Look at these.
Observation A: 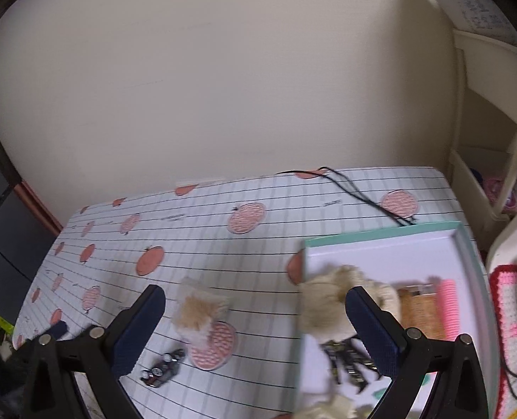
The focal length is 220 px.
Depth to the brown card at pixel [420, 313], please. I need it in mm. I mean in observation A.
150mm
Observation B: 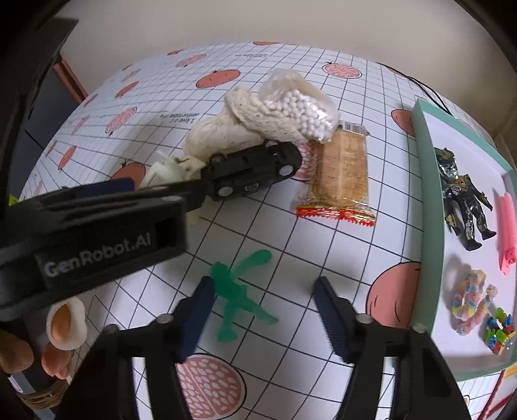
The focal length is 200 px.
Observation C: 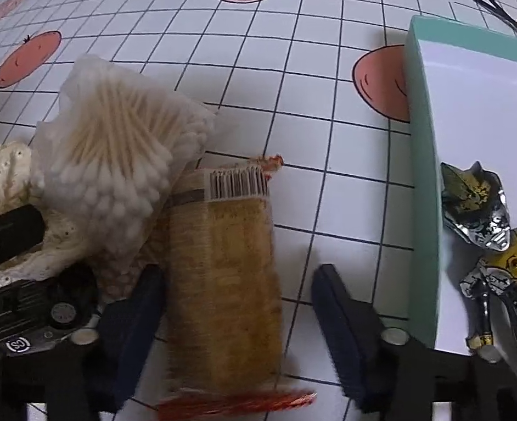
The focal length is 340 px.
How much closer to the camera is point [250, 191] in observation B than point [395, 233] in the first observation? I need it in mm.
89mm
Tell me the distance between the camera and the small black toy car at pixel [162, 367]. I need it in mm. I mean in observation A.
200mm
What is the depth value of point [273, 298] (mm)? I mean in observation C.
113mm
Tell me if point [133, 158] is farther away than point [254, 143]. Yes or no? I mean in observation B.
yes
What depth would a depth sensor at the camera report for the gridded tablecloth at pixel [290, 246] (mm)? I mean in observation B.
136mm
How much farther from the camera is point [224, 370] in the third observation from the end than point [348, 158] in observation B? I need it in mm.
69mm
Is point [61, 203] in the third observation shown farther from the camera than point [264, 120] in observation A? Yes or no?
no
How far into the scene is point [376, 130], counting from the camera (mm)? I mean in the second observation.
170mm
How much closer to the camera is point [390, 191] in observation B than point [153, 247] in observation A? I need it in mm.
245mm
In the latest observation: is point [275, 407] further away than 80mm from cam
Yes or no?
yes
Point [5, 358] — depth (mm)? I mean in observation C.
61mm
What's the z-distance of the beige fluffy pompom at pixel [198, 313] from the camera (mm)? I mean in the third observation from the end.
217mm
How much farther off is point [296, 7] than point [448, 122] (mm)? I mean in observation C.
50mm
